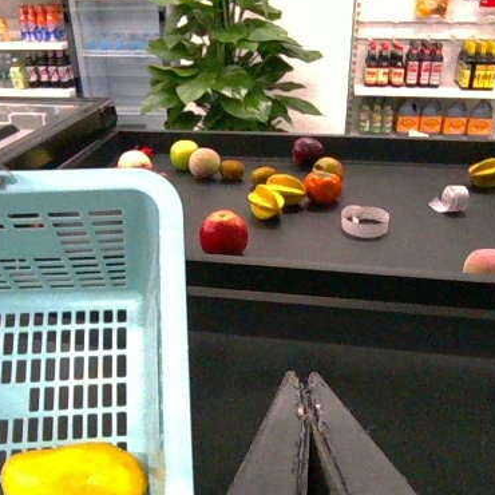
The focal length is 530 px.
Operator: Work out where to send the fingers, relative to themselves, to reach the mango.
[A] 0.151 metres left / 0.306 metres down / 0.215 metres forward
[B] 0.151 metres left / 0.306 metres up / 0.215 metres forward
[C] 0.151 metres right / 0.306 metres down / 0.215 metres forward
[D] 0.151 metres right / 0.306 metres up / 0.215 metres forward
Robot: [A]
